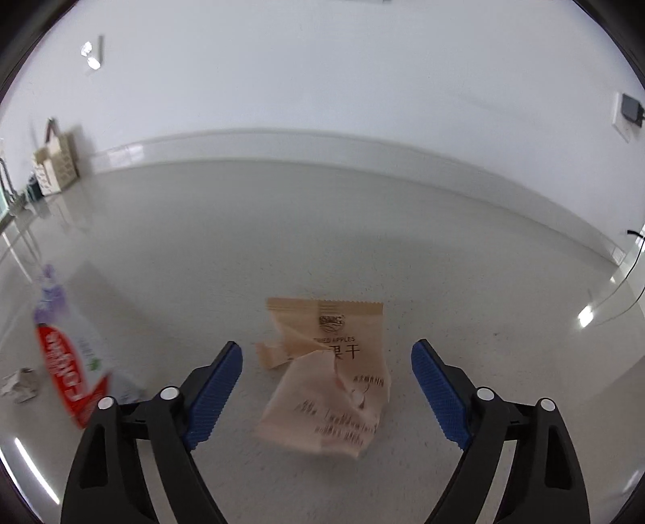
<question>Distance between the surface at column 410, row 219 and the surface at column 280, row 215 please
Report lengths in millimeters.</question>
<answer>151 mm</answer>
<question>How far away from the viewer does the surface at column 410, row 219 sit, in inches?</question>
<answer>11.0 in</answer>
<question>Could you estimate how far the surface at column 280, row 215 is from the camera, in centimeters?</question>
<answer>26.5 cm</answer>
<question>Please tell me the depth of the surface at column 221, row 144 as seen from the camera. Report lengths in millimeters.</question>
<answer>378 mm</answer>
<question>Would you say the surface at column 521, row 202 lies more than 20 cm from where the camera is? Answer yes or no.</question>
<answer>Yes</answer>
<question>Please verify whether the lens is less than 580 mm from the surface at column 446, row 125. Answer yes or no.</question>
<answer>Yes</answer>
